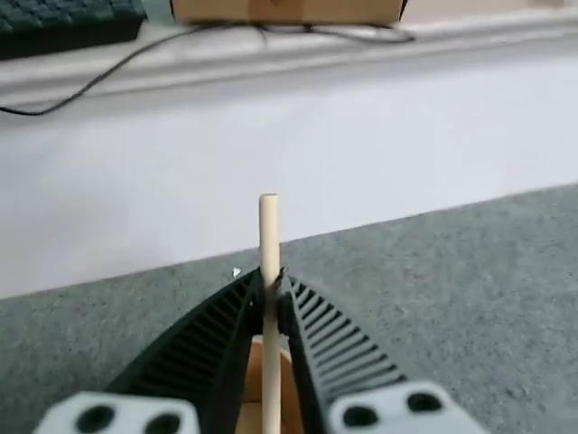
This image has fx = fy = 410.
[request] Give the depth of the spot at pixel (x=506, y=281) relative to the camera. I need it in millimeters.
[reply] That's 450mm.
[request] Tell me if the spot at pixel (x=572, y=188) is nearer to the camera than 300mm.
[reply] no
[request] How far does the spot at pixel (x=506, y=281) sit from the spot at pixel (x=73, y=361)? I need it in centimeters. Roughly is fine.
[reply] Estimated: 47cm.
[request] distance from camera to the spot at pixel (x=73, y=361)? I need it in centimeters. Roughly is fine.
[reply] The camera is 42cm from the spot at pixel (x=73, y=361).
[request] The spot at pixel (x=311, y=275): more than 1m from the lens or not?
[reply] no
